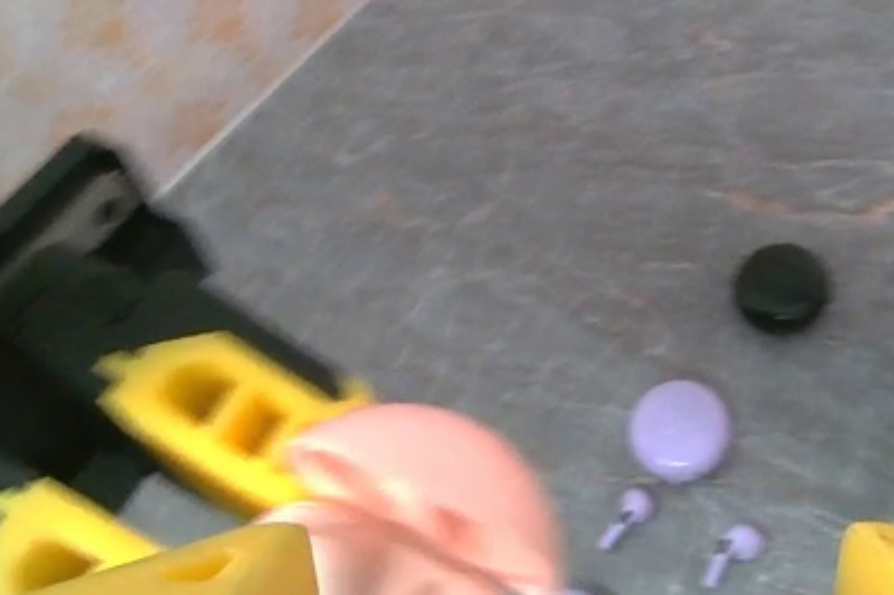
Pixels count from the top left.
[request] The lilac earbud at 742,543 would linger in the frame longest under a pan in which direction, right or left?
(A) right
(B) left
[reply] (A) right
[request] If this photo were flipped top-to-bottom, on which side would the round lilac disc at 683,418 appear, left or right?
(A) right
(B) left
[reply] (A) right
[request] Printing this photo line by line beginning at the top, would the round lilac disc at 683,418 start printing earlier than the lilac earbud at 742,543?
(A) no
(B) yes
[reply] (B) yes
